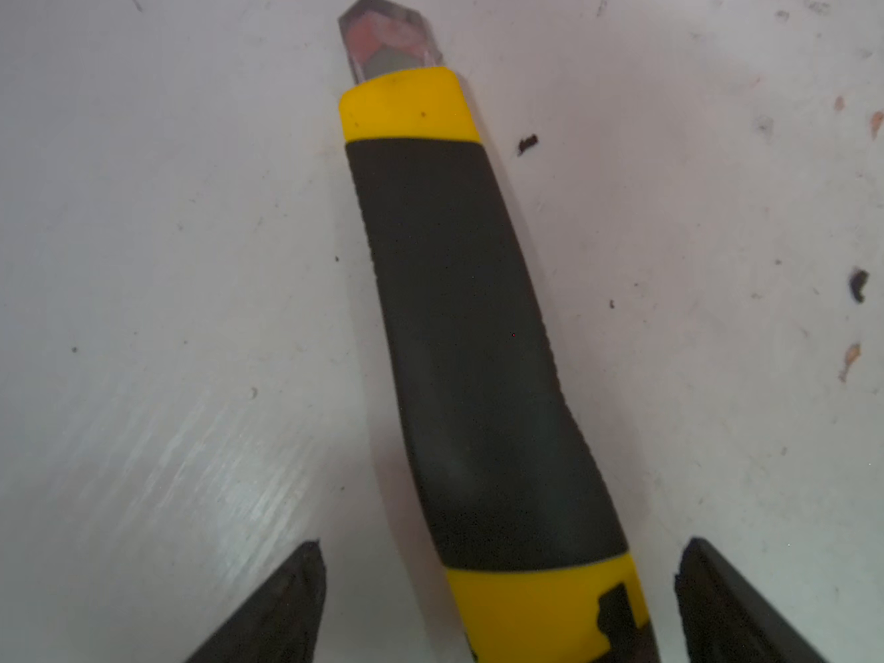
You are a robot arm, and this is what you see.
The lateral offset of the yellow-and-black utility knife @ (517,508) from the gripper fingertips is 0.005 m right.
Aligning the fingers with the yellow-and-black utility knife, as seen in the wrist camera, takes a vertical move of 0.015 m up.
